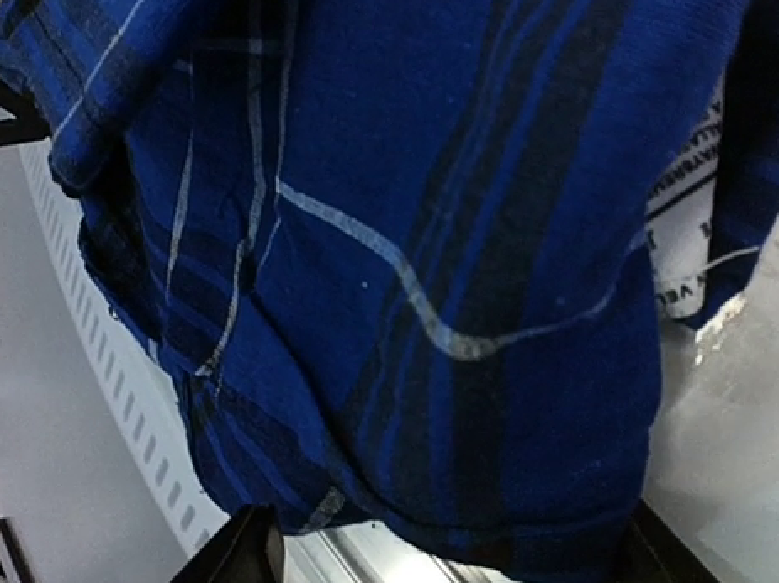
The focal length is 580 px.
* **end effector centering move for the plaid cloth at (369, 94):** 9 mm to the left / 70 mm up
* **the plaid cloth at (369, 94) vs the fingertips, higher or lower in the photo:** higher
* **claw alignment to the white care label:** 36 mm to the right / 58 mm up
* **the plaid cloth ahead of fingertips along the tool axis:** 25 mm
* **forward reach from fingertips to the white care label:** 11 mm
